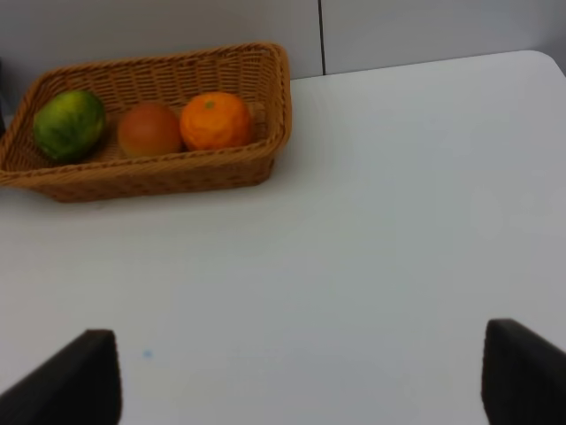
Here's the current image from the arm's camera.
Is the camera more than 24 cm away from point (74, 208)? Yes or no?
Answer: yes
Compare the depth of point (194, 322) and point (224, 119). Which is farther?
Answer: point (224, 119)
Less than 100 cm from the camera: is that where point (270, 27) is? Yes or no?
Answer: yes
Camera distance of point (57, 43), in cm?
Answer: 65
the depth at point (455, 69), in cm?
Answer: 67
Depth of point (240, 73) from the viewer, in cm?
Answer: 65
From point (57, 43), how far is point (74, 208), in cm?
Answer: 22
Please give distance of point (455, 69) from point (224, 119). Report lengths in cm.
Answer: 31
